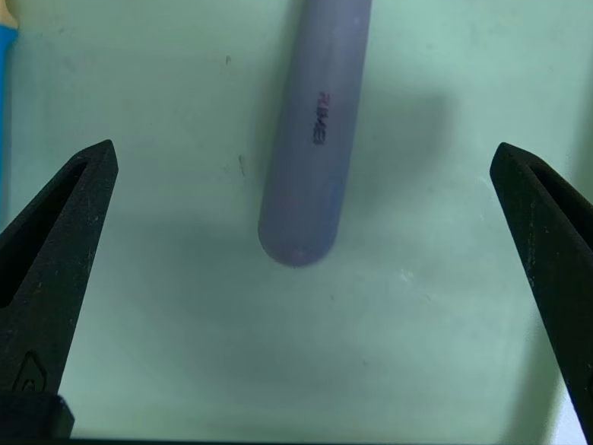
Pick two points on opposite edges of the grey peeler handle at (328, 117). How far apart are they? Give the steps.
Actual size: about 2.2 cm
Edges: (281, 109), (355, 122)
Size in the image = sqrt((355 - 281)^2 + (122 - 109)^2) = 75 px
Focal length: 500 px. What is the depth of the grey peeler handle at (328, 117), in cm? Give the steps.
Distance from the camera = focal length * actual size / size in the image = 500 * 2.2 / 75 = 14.7 cm
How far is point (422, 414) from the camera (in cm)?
17.1
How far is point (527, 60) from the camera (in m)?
0.150
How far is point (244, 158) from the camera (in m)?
0.161
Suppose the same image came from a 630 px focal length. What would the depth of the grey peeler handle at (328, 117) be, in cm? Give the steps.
Distance from the camera = focal length * actual size / size in the image = 630 * 2.2 / 75 = 18.5 cm
